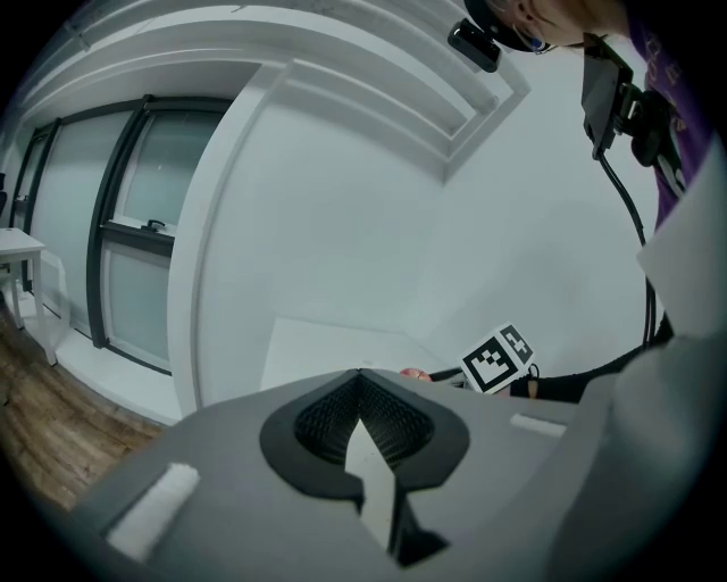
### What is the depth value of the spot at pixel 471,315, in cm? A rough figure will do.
56

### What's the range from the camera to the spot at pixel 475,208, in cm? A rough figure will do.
61

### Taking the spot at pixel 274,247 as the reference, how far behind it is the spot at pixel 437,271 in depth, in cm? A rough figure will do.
17

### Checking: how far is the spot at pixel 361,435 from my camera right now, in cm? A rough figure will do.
24

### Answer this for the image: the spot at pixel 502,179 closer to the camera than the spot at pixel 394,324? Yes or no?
yes

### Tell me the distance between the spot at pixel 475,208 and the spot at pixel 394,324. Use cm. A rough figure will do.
65

